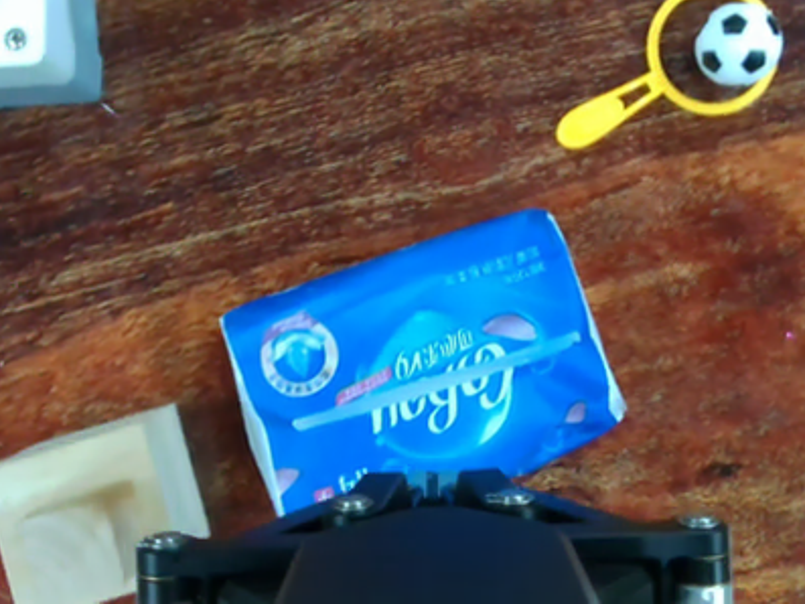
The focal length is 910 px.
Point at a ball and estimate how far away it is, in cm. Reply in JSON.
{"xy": [741, 37], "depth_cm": 38.7}
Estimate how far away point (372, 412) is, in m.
0.353
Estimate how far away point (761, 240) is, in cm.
42.1
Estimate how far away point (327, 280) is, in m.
0.369
